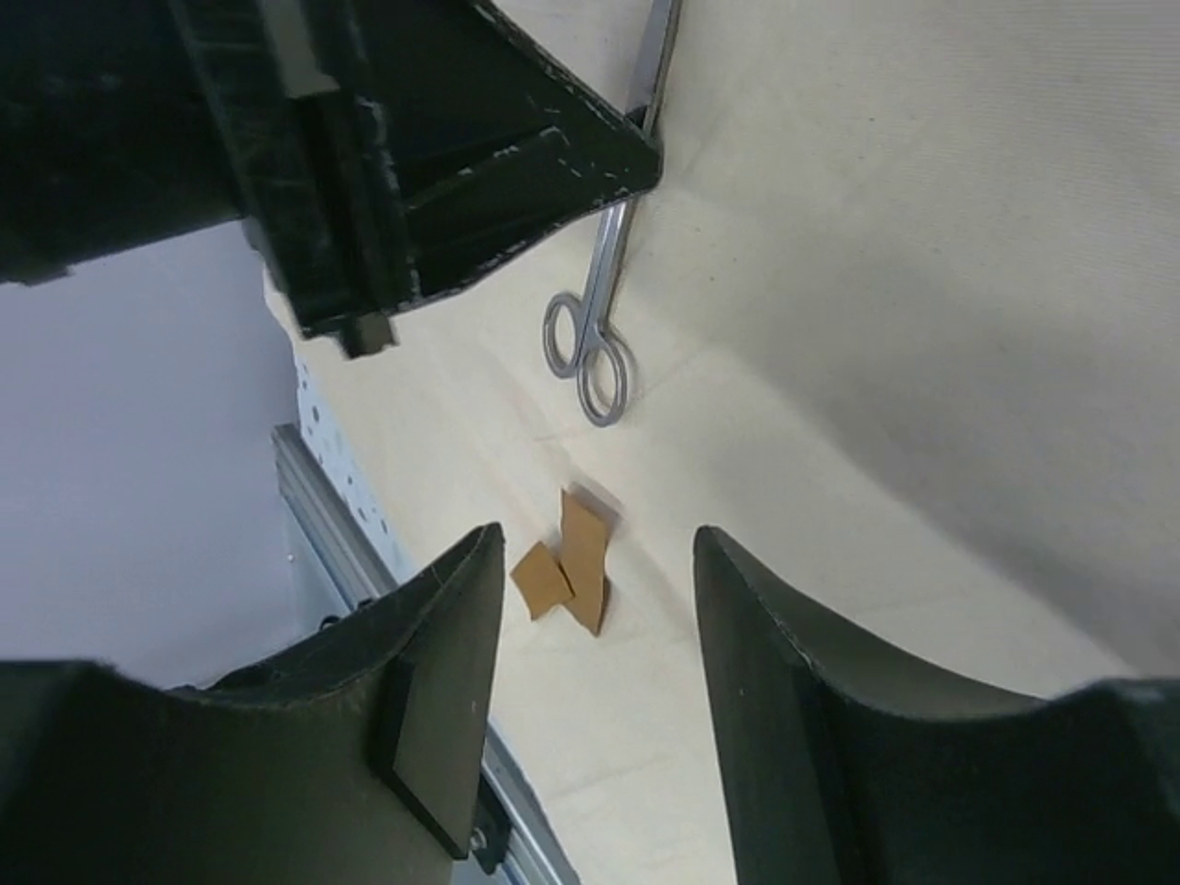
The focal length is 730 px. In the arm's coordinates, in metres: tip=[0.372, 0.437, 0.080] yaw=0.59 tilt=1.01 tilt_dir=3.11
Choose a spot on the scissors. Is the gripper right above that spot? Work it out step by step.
Scissors: at (596, 342)
Where the gripper would land: (783, 474)
Error right in the picture ≈ -0.073 m
Error up in the picture ≈ 0.022 m
Picture right, in the arm's axes = (cos(yaw), sin(yaw)) = (cos(0.59), sin(0.59)) = (0.831, 0.556)
Picture up, in the arm's axes = (-sin(yaw), cos(yaw)) = (-0.556, 0.831)
Move = error right × picture right + error up × picture up = -0.073 × (0.831, 0.556) + 0.022 × (-0.556, 0.831) = (-0.073, -0.022) m
Target = tip + move = (0.372, 0.437) + (-0.073, -0.022) = (0.299, 0.415) m
Distance to move = √((-0.073)² + (-0.022)²) = 0.076 m
Lined up (within 0.02 m)? 0.076 ≥ 0.02, so no
